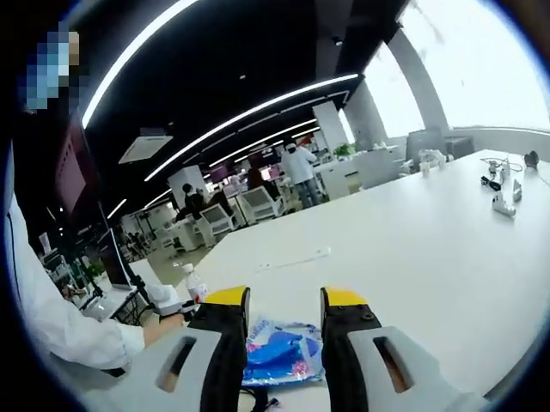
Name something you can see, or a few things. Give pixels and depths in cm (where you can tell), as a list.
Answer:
- bottle [195, 284]: 42.9 cm
- white sleeve [51, 326]
- thin white strip [296, 257]: 64.8 cm

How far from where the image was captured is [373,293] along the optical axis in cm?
34.4

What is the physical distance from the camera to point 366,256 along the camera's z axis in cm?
48.4

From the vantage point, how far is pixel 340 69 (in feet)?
10.324

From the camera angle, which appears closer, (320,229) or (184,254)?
(320,229)

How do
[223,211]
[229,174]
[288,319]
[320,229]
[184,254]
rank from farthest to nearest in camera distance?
1. [184,254]
2. [229,174]
3. [223,211]
4. [320,229]
5. [288,319]

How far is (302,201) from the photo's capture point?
10.386ft

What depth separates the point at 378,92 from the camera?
3.145 m

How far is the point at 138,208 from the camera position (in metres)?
4.444

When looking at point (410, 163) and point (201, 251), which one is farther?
point (201, 251)

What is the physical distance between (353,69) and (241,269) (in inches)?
186.85

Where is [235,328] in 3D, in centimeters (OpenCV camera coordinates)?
(-2.0, 5.2, 6.3)

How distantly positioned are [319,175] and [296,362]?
324.9 cm

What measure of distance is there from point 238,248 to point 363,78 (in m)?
4.905

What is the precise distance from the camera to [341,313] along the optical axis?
74mm

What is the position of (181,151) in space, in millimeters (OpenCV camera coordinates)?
(-2814, -1578, 4285)

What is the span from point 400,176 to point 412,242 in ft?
5.726

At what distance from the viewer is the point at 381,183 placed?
185.4 cm
